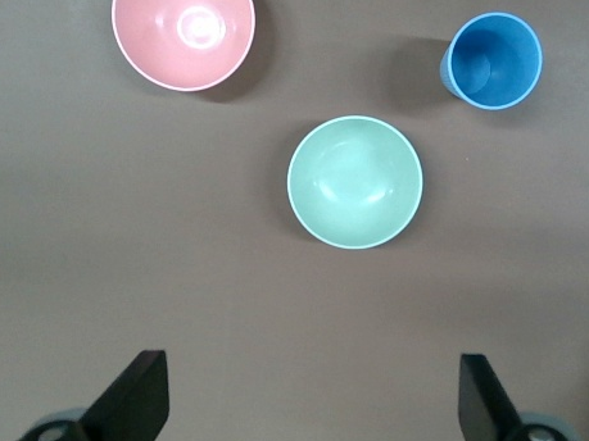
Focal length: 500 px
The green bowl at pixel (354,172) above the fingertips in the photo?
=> Yes
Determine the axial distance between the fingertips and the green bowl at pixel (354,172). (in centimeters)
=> Around 38.7cm
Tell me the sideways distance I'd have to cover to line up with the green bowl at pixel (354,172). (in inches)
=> Right: 0.7in
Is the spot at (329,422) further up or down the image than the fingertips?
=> Down
